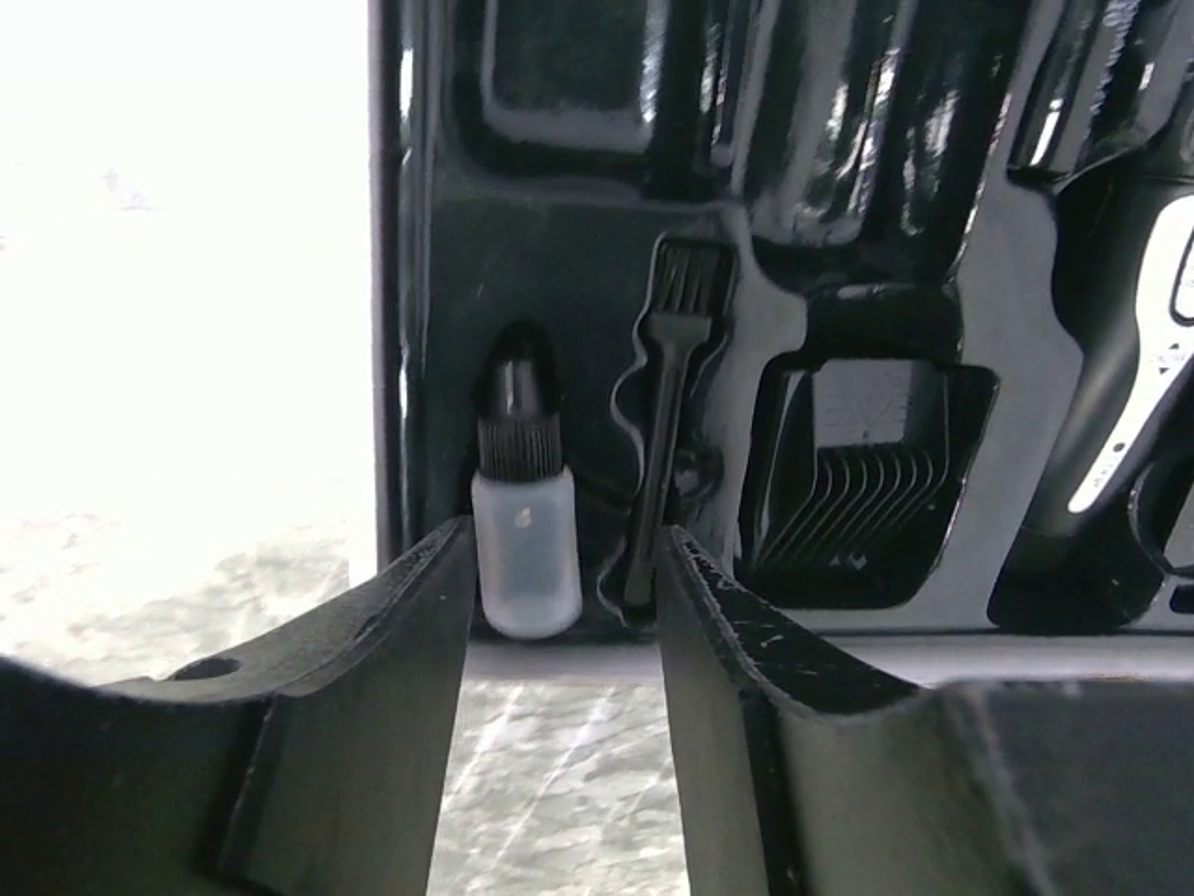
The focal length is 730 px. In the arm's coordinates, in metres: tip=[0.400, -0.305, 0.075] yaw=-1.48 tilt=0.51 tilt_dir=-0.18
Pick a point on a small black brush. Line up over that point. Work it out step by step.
Small black brush: at (691, 284)
Where the gripper would land: (565, 537)
Offset right in the picture ≈ 0.025 m
Offset up in the picture ≈ 0.050 m
Picture right, in the arm's axes = (cos(yaw), sin(yaw)) = (cos(-1.48), sin(-1.48)) = (0.091, -0.996)
Picture up, in the arm's axes = (-sin(yaw), cos(yaw)) = (0.996, 0.091)
Move = offset right · picture right + offset up · picture up = 0.025 · (0.091, -0.996) + 0.050 · (0.996, 0.091) = (0.052, -0.020) m
Target = tip + move = (0.400, -0.305) + (0.052, -0.020) = (0.452, -0.325) m
Distance to move = √(0.052² + (-0.020)²) = 0.056 m
Lined up before the move (within 0.02 m)? 0.056 ≥ 0.02, so no
